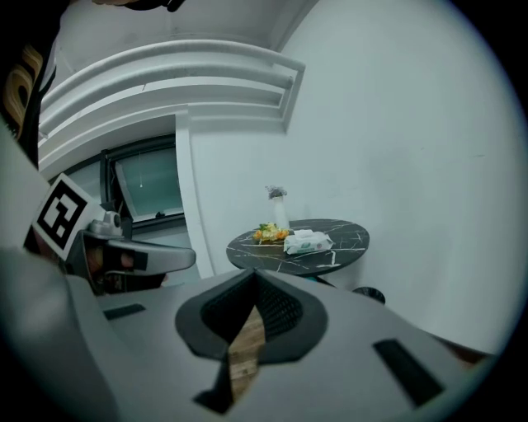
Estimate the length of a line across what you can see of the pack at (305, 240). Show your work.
Real size ≈ 19.0 cm
Edges: (284, 243), (330, 238)
Size in pixels = √((330 - 284)² + (243 - 238)²) = 46 px
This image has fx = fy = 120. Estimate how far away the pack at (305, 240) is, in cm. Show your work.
Distance = focal length · real size / size in pixels = 120 · 19.0 / 46 = 49.6 cm
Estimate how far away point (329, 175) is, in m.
0.838
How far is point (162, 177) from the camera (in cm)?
114.4
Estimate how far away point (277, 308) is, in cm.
7.3
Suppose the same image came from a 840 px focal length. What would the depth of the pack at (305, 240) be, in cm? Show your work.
Distance = focal length · real size / size in pixels = 840 · 19.0 / 46 = 347.0 cm
